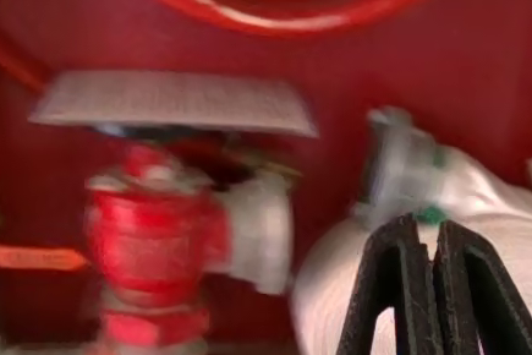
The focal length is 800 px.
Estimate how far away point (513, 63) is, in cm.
73.8
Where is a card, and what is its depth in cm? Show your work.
Pixel: (171, 102)
Edge pixels: (45, 95), (305, 107)
Apparent size = √((305 - 45)² + (107 - 95)²) = 260 px
Real size ≈ 19.5 cm
Distance = focal length × real size / apparent size = 800 × 19.5 / 260 = 60.0 cm
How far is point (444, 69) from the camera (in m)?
0.730
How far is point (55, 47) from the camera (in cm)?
66.6
